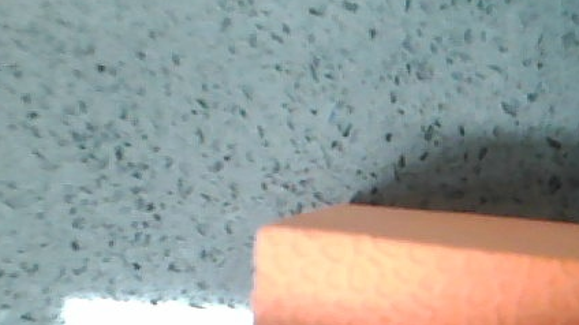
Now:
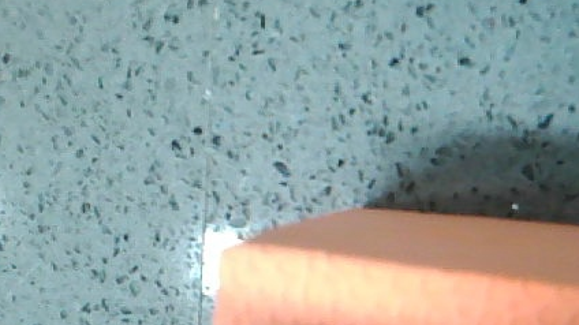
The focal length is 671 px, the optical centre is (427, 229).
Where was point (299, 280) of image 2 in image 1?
moved
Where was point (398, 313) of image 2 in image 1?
moved
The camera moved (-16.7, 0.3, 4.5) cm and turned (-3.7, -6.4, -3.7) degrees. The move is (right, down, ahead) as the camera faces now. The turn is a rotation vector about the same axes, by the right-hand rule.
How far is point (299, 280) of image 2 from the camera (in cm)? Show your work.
In image 1: it moved, so can't triangulate
Depth ≈ 9.4 cm
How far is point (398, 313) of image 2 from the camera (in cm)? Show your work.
In image 1: it moved, so can't triangulate
Depth ≈ 9.1 cm
